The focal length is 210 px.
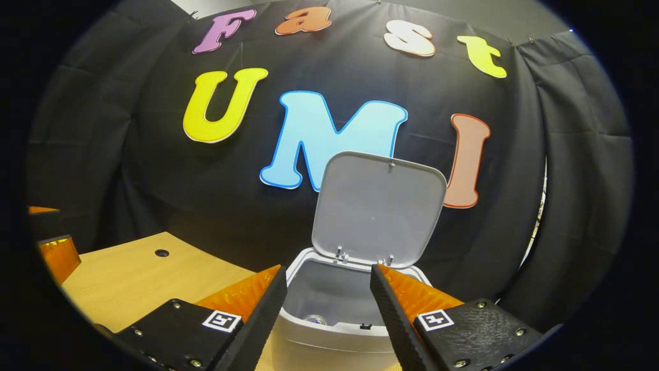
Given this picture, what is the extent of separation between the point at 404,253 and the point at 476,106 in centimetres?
54.0

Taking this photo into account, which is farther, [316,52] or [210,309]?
[316,52]

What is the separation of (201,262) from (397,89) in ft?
2.829

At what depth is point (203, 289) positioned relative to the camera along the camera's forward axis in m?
0.398

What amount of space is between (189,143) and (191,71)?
1.181 ft

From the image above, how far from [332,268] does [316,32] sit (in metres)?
0.790

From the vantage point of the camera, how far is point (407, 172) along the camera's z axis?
0.283 m

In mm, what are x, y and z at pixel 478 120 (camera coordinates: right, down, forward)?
(450, -219, 455)

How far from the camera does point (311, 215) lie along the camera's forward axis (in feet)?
1.684

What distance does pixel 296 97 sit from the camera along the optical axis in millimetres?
500

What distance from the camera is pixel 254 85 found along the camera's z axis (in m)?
0.516

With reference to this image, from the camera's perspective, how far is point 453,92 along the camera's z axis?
0.464 meters

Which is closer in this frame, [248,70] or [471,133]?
[471,133]

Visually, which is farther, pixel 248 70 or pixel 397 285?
pixel 248 70

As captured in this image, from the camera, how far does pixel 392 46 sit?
0.488 metres

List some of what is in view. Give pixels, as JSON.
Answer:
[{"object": "black cloth wall", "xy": [129, 156]}, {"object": "wooden desktop", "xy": [129, 277]}]

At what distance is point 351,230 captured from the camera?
0.316m

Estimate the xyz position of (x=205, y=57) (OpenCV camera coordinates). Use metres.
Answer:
(-0.497, -0.576, 0.529)
